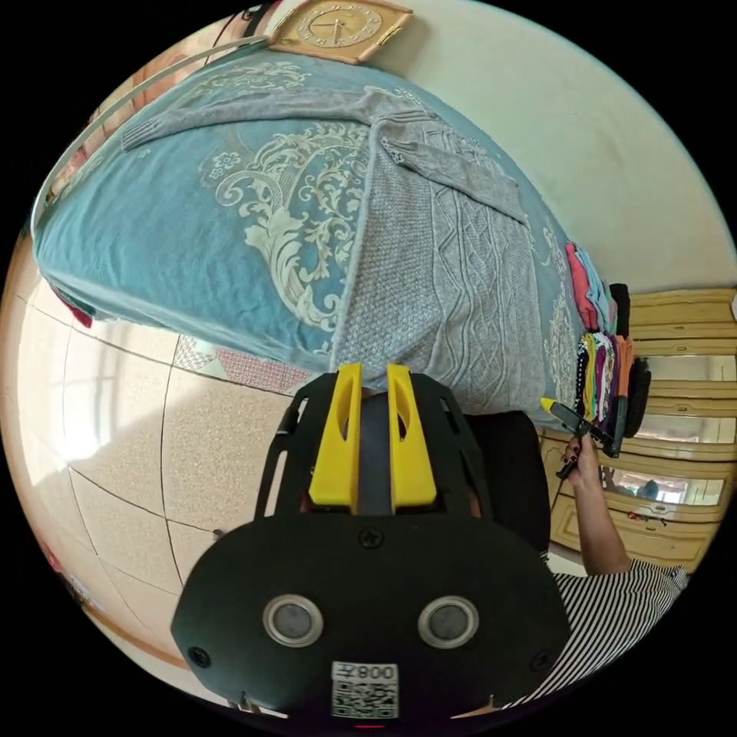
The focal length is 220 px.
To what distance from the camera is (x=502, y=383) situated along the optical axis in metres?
0.50

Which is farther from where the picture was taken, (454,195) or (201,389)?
(201,389)

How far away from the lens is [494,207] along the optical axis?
53.8 centimetres

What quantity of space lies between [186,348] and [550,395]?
5.597 ft

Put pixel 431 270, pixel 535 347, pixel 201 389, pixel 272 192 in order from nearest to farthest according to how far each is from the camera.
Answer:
pixel 272 192 → pixel 431 270 → pixel 535 347 → pixel 201 389

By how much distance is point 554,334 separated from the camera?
0.76m

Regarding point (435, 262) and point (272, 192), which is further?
point (435, 262)

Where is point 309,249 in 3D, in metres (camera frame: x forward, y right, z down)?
(0.309, -0.101, -0.207)

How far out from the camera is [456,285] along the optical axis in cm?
41.7

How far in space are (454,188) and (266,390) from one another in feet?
3.75

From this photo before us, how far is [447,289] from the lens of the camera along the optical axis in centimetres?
40.2

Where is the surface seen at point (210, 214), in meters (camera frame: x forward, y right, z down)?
(0.231, -0.261, -0.262)

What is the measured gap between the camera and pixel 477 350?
1.491 ft

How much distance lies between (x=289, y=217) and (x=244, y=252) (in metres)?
0.10

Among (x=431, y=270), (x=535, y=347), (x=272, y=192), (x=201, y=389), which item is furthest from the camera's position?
(x=201, y=389)

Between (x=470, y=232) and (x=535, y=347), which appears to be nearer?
(x=470, y=232)

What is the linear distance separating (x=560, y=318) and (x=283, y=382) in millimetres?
1469

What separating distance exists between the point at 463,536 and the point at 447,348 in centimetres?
39.8

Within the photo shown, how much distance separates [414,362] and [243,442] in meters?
1.03

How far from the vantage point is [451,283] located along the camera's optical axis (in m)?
0.41

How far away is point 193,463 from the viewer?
858mm

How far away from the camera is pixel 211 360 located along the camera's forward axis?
0.90 metres

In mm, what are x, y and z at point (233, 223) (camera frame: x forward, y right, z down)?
(252, -220, -243)
